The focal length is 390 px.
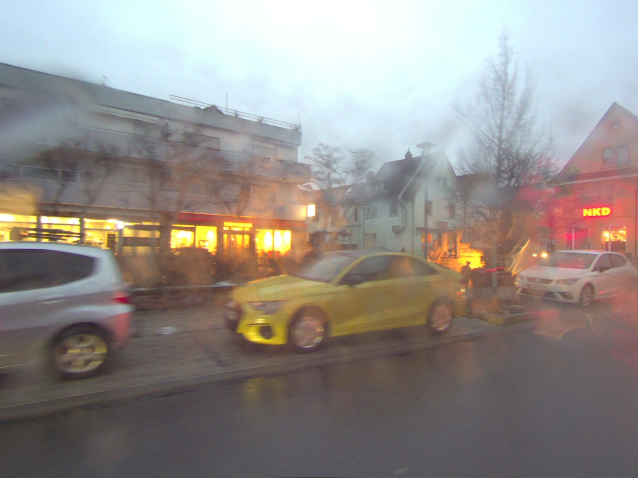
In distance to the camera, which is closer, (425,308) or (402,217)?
(425,308)

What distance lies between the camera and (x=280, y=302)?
547 cm

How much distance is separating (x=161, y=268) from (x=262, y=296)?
5.13 m

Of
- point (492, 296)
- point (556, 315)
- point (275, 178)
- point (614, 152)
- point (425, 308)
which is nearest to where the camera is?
point (425, 308)

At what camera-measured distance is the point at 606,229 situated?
105ft

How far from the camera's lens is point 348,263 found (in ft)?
20.3

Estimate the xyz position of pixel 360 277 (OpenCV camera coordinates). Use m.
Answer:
(0.63, 0.56, 6.01)

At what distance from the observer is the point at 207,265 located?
9.43 m

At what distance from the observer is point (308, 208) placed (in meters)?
29.1

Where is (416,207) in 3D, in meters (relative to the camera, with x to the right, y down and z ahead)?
(9.34, -2.94, 37.84)

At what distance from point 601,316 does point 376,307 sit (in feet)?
26.6

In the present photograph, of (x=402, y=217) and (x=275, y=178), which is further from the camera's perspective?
(x=402, y=217)

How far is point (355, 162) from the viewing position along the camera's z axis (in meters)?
12.4

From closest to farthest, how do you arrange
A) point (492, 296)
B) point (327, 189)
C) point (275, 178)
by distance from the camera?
1. point (492, 296)
2. point (327, 189)
3. point (275, 178)

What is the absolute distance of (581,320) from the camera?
32.6ft

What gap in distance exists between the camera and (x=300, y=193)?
173ft

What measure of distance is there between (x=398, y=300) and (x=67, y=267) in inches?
184

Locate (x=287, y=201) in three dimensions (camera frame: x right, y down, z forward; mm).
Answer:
(-2265, -2606, 28373)

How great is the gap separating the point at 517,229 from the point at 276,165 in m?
15.9

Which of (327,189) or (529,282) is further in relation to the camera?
(327,189)

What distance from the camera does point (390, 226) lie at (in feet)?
129

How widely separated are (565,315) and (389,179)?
33.3 metres

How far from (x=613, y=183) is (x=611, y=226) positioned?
3497mm
